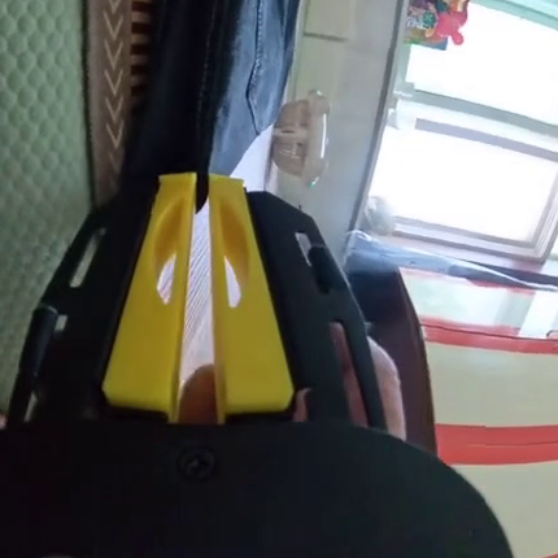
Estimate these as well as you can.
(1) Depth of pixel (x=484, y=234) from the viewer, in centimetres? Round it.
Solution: Around 329 cm.
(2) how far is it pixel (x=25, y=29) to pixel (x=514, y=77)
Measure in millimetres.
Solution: Around 3530 mm.
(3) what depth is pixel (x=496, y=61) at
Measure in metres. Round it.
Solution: Around 2.41 m.
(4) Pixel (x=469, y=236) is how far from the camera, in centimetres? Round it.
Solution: Around 326 cm.
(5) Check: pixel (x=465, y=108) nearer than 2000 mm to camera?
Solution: Nope.
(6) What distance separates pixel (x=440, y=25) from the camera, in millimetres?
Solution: Around 2188 mm.
